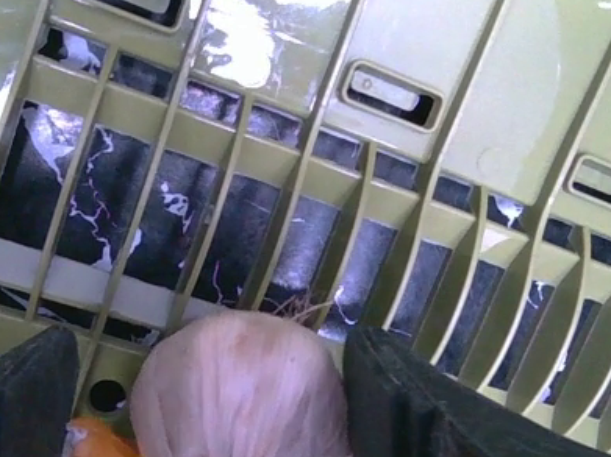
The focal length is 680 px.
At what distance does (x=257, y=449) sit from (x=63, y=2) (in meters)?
0.10

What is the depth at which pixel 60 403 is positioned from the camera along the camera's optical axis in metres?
0.13

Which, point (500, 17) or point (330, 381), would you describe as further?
point (500, 17)

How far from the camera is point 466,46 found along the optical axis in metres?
0.17

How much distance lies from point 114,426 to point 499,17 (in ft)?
0.45

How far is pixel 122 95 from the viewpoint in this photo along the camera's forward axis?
0.15 meters

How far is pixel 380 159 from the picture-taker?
173 mm

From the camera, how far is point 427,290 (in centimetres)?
18.1

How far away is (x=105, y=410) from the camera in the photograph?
16.8 cm

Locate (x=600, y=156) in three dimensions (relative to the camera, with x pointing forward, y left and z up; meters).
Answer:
(0.184, -0.076, 0.018)

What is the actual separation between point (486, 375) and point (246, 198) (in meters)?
0.08

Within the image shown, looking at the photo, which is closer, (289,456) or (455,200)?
(289,456)

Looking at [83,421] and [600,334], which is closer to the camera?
[83,421]

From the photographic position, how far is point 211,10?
0.15m

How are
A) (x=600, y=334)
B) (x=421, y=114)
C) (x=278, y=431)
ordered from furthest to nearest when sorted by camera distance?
1. (x=600, y=334)
2. (x=421, y=114)
3. (x=278, y=431)

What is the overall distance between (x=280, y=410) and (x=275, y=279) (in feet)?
0.16

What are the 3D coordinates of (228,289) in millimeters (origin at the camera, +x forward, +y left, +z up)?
(168, 19, -15)

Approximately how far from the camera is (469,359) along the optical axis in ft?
0.62

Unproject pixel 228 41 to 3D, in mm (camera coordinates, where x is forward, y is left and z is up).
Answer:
(156, 18, 43)

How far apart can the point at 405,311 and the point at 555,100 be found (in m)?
0.07

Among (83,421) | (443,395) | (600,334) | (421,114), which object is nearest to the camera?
(443,395)

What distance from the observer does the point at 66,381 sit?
0.439 ft

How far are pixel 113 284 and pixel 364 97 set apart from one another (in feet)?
0.25
